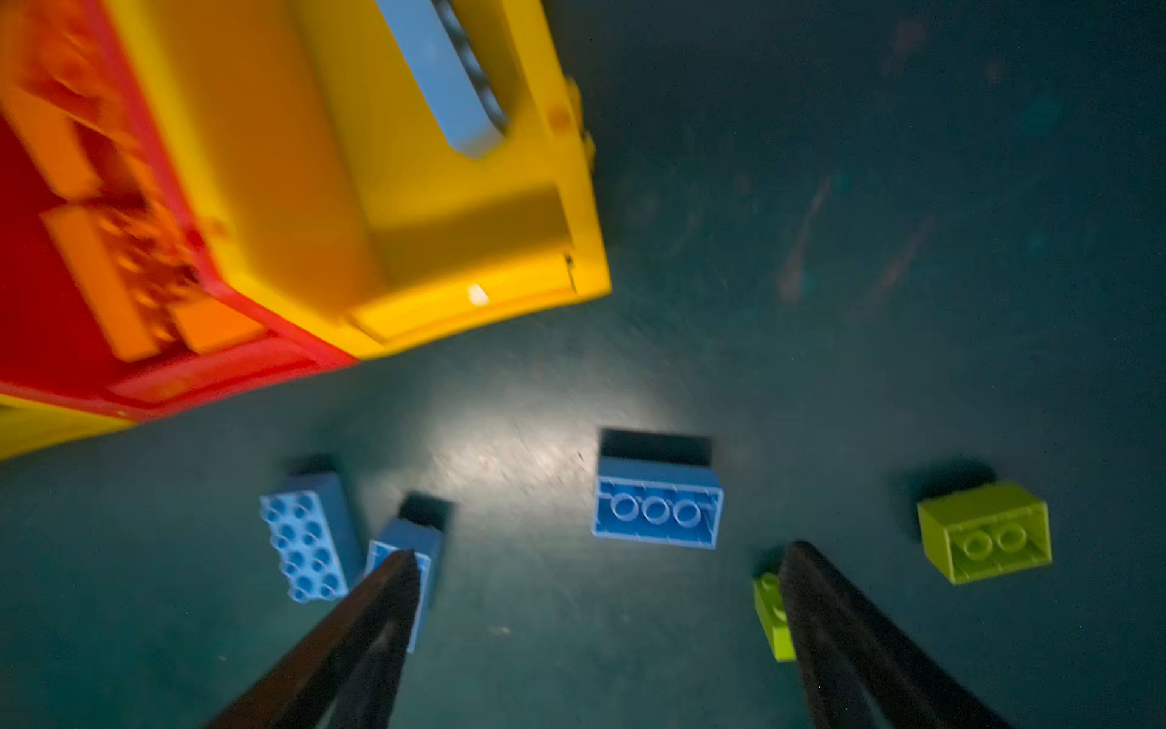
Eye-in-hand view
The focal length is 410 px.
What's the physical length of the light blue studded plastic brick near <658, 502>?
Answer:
2.5 inches
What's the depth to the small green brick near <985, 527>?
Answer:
8.3 inches
